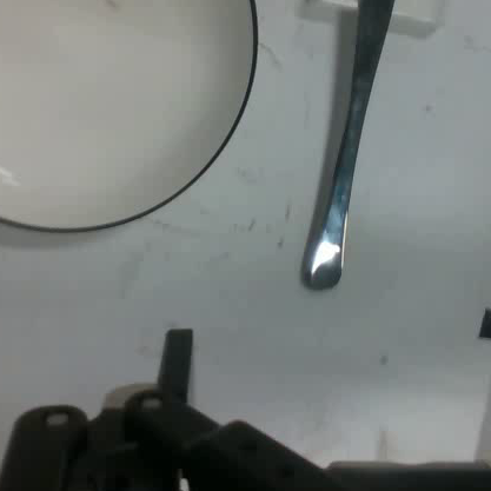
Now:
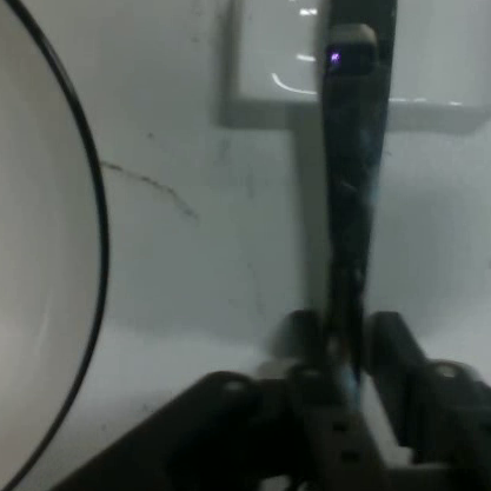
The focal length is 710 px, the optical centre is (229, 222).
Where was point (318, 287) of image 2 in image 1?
[338, 112]
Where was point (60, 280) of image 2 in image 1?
[208, 90]
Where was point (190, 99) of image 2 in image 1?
[286, 0]
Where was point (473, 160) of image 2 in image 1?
[424, 53]
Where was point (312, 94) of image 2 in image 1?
[354, 3]
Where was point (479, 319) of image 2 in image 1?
[416, 139]
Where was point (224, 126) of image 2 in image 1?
[302, 18]
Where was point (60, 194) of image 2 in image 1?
[216, 42]
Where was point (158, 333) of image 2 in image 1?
[252, 128]
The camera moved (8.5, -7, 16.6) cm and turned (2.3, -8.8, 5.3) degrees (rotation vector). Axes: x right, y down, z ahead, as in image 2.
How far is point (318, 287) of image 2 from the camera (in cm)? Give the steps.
Same point in image 1: (338, 112)
Lens distortion: small
With the camera's turn undone = (338, 112) rotated by (-2.3, 8.8, -5.3) degrees = (442, 123)
Disparity in y = 123 - 287 = -164 px
Pixels from centre = 123 - 222 = -99 px
Depth = (focal length × move down - pixels from centre × move ahead) / disparity = (710 × (-7) - (-99) × 16.6) / (-164) = (-4970 - (-1643.4)) / (-164) = -3326.6 / (-164) = 20.3 cm
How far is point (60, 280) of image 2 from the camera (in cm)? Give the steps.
Same point in image 1: (208, 90)
Lens distortion: small
With the camera's turn undone = (208, 90) rotated by (-2.3, 8.8, -5.3) degrees = (306, 116)
Disparity in x = 306 - 60 = 246 px
Pixels from centre = 306 - 229 = 77 px
Depth = (focal length × move right - pixels from centre × move ahead) / disparity = (710 × 8.5 - 77 × 16.6) / 246 = (6035 - 1278.2) / 246 = 4756.8 / 246 = 19.3 cm
